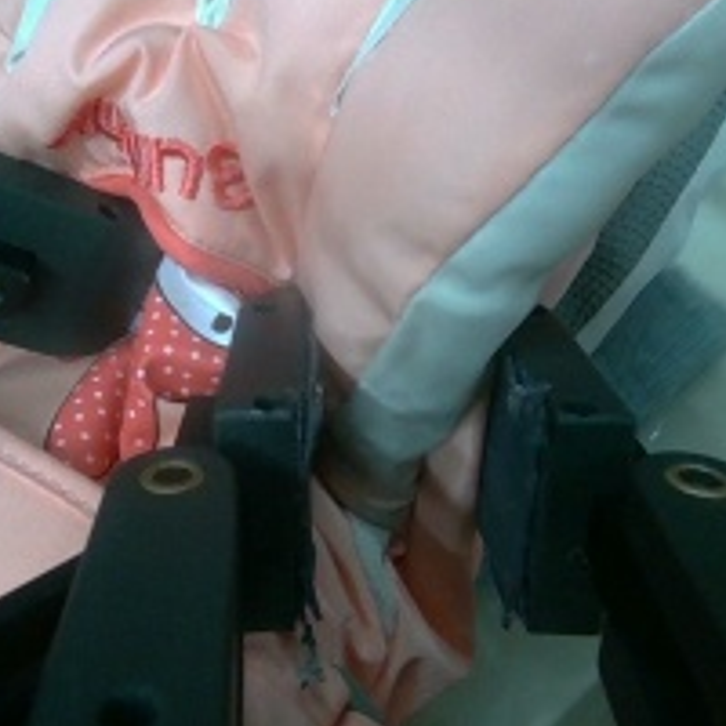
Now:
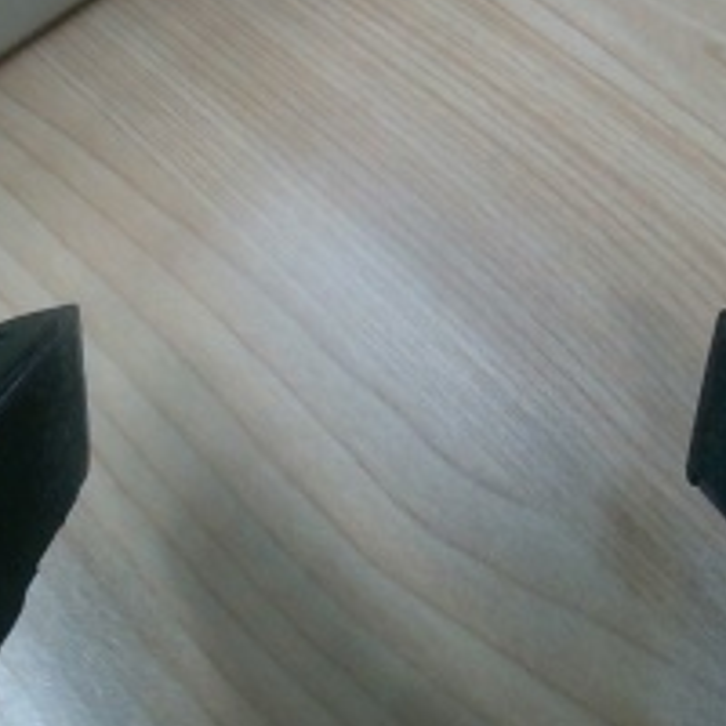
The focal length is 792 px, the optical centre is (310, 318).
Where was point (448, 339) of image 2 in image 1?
out of view
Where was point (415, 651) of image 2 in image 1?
out of view
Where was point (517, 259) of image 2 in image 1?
out of view
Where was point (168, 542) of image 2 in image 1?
out of view
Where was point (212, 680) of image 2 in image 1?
out of view
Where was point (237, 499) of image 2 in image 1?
out of view
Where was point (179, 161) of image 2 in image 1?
out of view
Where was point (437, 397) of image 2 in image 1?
out of view
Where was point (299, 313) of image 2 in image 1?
out of view
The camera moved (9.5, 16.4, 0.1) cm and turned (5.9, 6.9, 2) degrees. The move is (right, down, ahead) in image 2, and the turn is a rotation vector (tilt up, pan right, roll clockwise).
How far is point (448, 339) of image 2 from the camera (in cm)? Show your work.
In image 1: out of view, so can't triangulate
Estimated depth ≈ 12.7 cm
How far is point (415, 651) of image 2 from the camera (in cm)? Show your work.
In image 1: out of view, so can't triangulate
Estimated depth ≈ 10.5 cm
